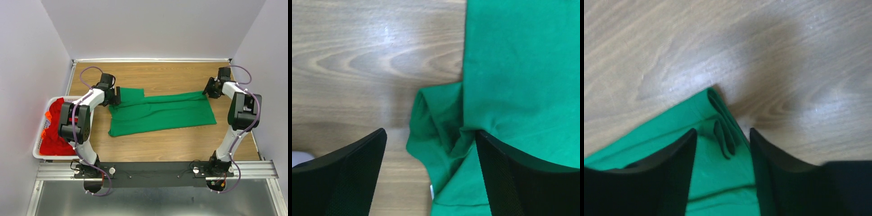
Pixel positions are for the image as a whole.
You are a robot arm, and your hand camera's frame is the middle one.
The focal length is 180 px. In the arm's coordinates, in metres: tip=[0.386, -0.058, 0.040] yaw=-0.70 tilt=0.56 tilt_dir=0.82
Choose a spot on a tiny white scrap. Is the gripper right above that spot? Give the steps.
Tiny white scrap: at (431, 191)
Going straight down, the gripper lands at: (430, 120)
Offset right in the image ~ 0.000 m
Offset up in the image ~ -0.092 m
Image right, in the arm's axes = (cos(yaw), sin(yaw)) = (cos(-0.70), sin(-0.70)) = (0.765, -0.644)
Image up, in the arm's axes = (-sin(yaw), cos(yaw)) = (0.644, 0.765)
Move = offset right * image right + offset up * image up = 0.000 * (0.765, -0.644) + (-0.092) * (0.644, 0.765) = (-0.059, -0.070) m
Target = tip + move = (0.386, -0.058) + (-0.059, -0.070) = (0.327, -0.128) m
Distance to move = sqrt((-0.059)**2 + (-0.070)**2) = 0.092 m
Lined up (within 0.02 m)? 0.092 >= 0.02, so no
